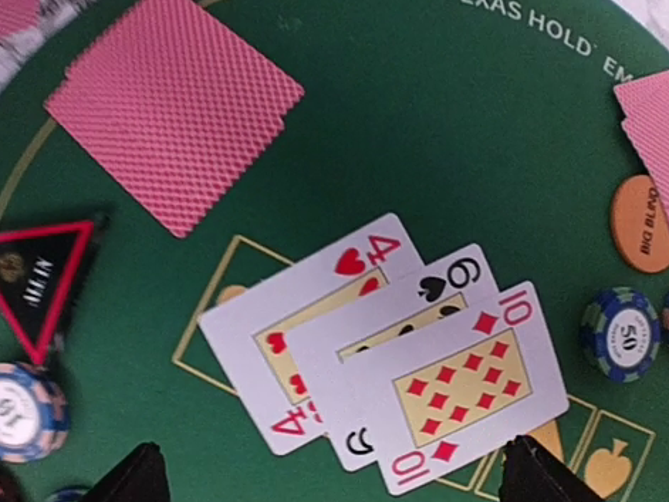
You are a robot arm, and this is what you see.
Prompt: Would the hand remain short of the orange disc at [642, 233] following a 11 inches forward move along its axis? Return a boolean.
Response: False

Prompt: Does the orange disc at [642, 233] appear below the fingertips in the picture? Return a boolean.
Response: False.

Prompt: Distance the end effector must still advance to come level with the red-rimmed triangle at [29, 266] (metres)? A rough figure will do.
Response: About 0.08 metres.

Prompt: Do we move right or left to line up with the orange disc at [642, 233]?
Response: Right.

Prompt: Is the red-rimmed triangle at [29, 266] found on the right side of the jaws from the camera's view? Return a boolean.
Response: False

